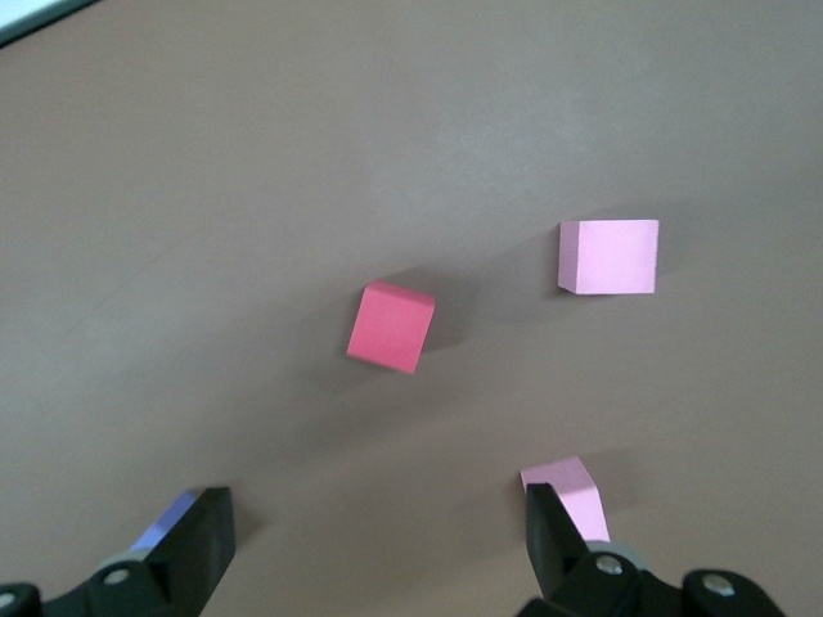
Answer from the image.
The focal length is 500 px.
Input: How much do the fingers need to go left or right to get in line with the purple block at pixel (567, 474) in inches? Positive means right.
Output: 6.3
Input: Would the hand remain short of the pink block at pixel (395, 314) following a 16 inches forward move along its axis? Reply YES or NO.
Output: NO
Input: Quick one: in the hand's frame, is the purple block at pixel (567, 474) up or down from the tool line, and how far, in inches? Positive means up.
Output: -5.2
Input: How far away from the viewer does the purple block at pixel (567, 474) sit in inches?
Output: 18.5
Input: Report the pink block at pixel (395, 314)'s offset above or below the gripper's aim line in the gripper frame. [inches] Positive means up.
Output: 1.1
